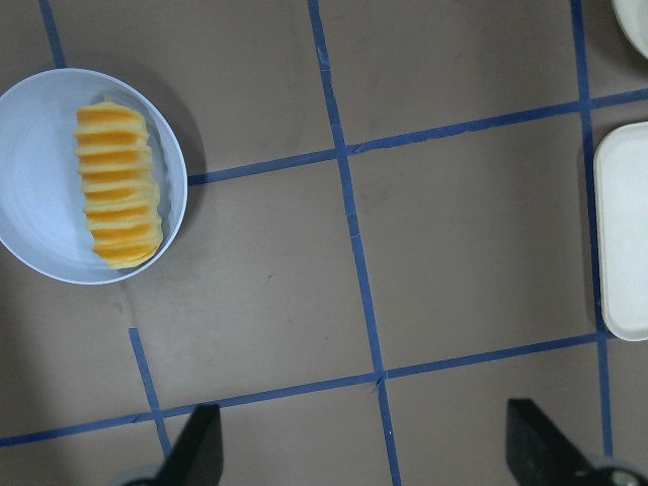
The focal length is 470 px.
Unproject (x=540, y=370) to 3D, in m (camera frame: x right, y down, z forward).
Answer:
(0.230, 0.136, 0.505)

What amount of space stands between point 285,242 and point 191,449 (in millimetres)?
360

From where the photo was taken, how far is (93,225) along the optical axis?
1.403 ft

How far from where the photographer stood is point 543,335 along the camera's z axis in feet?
1.631

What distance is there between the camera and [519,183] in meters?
0.465

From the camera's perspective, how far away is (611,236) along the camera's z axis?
47.5 cm

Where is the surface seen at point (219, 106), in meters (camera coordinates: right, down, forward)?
(-0.102, -0.130, 0.448)

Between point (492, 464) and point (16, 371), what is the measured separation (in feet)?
1.739

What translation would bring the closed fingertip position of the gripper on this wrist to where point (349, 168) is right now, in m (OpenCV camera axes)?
(0.011, -0.131, 0.301)

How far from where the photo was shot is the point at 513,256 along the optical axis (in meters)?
0.480

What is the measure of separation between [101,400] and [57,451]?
84mm

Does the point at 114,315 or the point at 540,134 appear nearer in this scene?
the point at 540,134

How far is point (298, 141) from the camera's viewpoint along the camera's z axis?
45.5 centimetres

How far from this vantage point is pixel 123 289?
0.484 m

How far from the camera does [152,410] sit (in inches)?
20.13

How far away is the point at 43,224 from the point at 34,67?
14.9cm

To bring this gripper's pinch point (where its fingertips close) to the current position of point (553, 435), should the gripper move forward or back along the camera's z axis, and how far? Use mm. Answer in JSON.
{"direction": "back", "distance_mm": 40}

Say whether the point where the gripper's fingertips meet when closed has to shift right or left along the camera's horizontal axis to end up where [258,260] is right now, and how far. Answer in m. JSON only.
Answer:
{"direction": "left", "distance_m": 0.080}

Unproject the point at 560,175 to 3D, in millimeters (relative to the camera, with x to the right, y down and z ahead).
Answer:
(231, -66, 464)

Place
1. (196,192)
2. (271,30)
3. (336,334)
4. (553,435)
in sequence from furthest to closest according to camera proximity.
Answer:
(336,334) > (196,192) > (271,30) > (553,435)

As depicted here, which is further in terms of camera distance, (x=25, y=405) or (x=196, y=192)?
(x=25, y=405)

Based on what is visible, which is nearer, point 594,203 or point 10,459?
point 594,203

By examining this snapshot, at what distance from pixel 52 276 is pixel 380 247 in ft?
1.052

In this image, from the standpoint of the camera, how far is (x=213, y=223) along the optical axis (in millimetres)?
471

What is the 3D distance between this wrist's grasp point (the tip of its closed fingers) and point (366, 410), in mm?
375

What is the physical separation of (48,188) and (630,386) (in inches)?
25.20

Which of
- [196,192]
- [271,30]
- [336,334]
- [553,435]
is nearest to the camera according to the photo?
[553,435]
